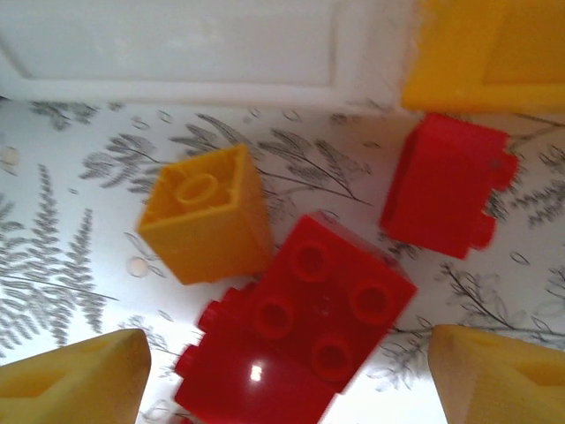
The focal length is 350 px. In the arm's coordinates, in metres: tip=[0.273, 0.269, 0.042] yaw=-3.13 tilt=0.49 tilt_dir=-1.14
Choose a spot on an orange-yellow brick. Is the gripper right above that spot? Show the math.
Orange-yellow brick: at (205, 220)
Going straight down, the gripper lands at: (289, 343)
Error right in the picture ≈ -0.023 m
Error up in the picture ≈ 0.033 m
Picture right, in the arm's axes = (cos(yaw), sin(yaw)) = (cos(-3.13), sin(-3.13)) = (-1.000, -0.012)
Picture up, in the arm's axes = (-sin(yaw), cos(yaw)) = (0.012, -1.000)
Move = error right × picture right + error up × picture up = -0.023 × (-1.000, -0.012) + 0.033 × (0.012, -1.000) = (0.023, -0.033) m
Goal = tip + move = (0.273, 0.269) + (0.023, -0.033) = (0.296, 0.236) m
Length of the move = √(0.023² + (-0.033)²) = 0.040 m
Lined up (within 0.02 m)? 0.040 ≥ 0.02, so no
